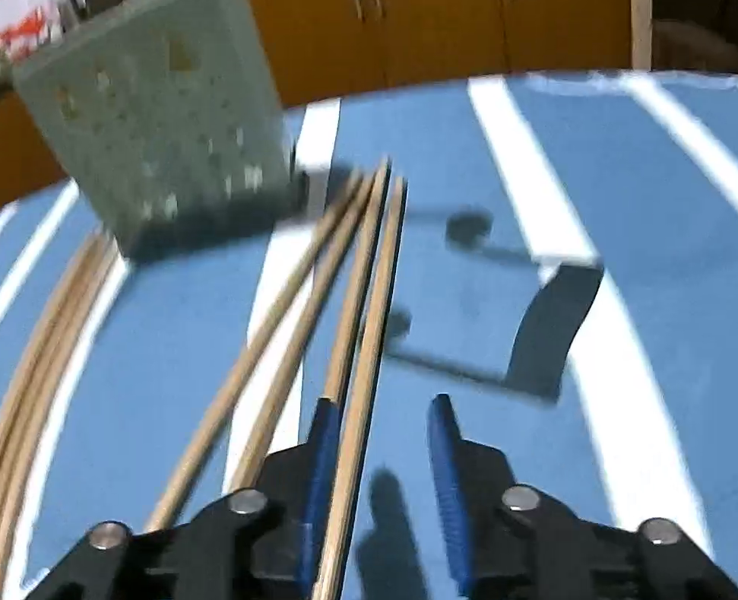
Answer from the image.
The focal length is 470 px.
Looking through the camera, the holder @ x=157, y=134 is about 21.3 centimetres away.
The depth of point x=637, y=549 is 6.2 centimetres.
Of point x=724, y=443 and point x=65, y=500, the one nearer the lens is point x=724, y=443.
